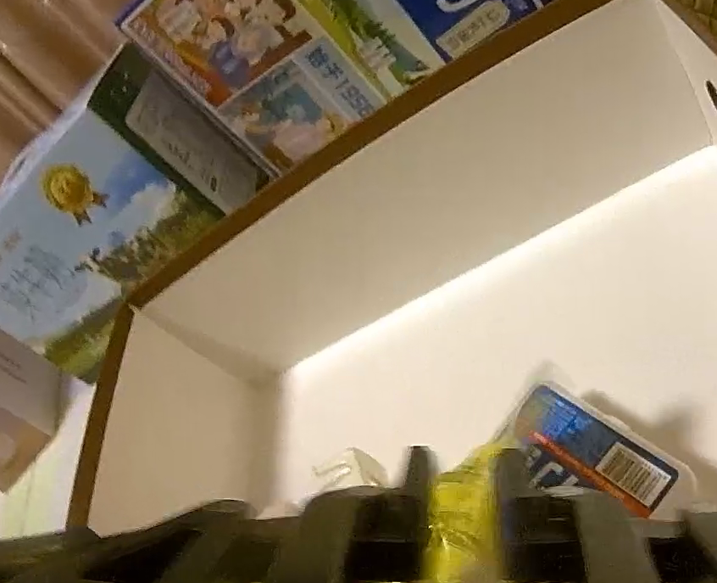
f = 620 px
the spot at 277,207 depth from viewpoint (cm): 32
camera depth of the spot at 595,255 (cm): 31
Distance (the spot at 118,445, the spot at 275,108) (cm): 30
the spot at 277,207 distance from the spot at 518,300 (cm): 14
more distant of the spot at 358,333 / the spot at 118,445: spot at 358,333
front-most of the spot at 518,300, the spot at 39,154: spot at 518,300
